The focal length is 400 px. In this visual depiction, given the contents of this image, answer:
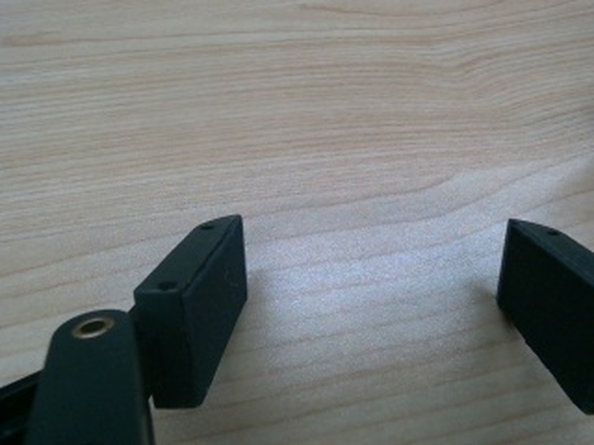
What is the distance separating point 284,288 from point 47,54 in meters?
0.133

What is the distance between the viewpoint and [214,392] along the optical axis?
0.099 m

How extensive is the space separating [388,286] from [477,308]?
0.080 feet

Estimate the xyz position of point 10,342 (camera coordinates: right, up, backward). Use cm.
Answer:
(-7.3, -3.1, -10.9)

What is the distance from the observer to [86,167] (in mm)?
135

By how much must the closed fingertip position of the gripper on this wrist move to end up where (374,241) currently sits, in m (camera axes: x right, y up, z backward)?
(0.002, 0.002, -0.003)

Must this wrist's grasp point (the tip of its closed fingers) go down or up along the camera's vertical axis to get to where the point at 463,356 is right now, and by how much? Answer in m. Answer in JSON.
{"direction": "down", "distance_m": 0.026}

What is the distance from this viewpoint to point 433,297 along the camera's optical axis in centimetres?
10.6

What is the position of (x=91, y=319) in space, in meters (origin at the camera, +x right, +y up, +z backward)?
(-0.033, -0.016, -0.068)

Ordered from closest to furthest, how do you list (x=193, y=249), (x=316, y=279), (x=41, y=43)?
(x=193, y=249) < (x=316, y=279) < (x=41, y=43)

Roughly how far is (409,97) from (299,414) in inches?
4.26

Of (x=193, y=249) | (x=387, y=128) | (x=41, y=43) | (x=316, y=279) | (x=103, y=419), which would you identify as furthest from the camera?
(x=41, y=43)

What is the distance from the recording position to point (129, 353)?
0.060m

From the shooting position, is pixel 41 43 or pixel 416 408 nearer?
pixel 416 408

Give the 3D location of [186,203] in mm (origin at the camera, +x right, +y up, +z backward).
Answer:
(-33, 6, -126)

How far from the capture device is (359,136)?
0.438ft

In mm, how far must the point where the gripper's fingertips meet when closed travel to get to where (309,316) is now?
25

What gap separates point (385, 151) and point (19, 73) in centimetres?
13.7

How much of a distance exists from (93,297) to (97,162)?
0.046m

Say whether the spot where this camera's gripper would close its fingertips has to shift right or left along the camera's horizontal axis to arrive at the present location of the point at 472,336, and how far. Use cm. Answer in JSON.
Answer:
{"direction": "right", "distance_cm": 2.5}

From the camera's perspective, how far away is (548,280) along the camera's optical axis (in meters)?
0.070

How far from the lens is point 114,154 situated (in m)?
0.136

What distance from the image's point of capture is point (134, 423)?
1.90 inches

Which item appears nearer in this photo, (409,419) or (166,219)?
(409,419)

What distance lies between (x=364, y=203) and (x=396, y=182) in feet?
0.041

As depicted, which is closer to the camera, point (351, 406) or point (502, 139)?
point (351, 406)

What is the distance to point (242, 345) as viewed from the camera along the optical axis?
4.09 inches
